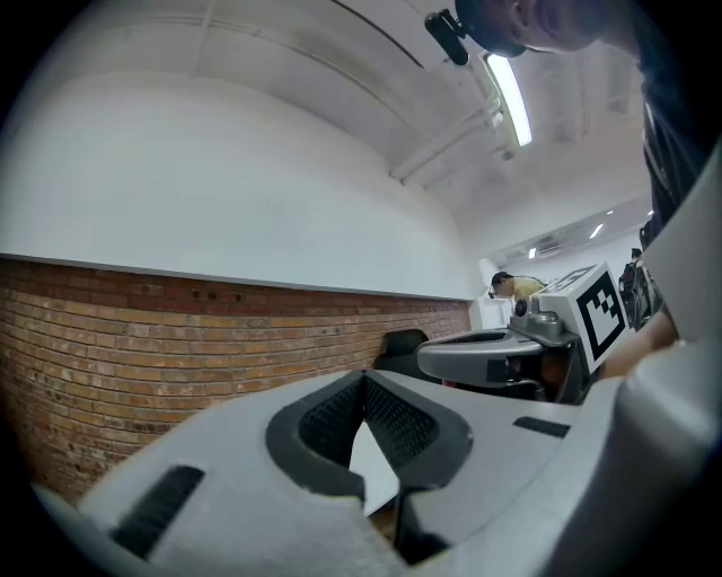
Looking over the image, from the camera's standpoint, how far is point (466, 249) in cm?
261.6

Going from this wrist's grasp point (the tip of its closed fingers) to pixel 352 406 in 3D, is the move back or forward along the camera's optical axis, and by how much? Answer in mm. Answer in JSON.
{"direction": "back", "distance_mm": 21}

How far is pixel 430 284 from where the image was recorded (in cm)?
154.7

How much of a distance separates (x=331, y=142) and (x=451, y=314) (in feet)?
7.603

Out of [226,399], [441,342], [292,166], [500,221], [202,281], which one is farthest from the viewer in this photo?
[500,221]

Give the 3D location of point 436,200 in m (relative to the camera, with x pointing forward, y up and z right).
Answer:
(2.497, 1.430, 1.234)

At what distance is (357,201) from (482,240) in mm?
2392

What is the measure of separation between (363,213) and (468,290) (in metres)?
2.056

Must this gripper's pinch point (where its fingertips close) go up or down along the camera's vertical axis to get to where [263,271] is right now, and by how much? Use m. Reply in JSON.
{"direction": "up", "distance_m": 0.121}

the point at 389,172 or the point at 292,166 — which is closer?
the point at 292,166

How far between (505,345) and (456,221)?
132.72 inches

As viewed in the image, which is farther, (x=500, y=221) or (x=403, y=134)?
(x=500, y=221)

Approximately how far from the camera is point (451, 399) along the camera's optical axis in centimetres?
6.3

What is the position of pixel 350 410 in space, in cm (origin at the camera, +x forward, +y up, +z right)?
(8.7, -7.3, -0.6)

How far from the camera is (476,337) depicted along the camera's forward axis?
0.149m

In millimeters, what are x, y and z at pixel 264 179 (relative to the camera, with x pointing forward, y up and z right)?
(765, 583, -523)

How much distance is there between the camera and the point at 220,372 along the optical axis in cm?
56.1

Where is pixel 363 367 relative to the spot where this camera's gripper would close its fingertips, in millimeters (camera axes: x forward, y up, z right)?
(915, -465, 11)

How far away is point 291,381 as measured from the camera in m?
0.742

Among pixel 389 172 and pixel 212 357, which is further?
pixel 389 172

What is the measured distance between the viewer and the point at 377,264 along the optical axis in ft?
3.754

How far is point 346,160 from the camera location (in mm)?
1280

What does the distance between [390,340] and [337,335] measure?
0.383 m

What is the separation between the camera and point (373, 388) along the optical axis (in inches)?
3.73

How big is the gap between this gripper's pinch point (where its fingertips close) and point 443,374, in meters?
0.057

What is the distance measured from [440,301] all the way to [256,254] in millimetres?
1900

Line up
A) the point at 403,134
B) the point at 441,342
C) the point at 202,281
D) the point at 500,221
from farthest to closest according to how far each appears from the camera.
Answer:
the point at 500,221, the point at 403,134, the point at 202,281, the point at 441,342
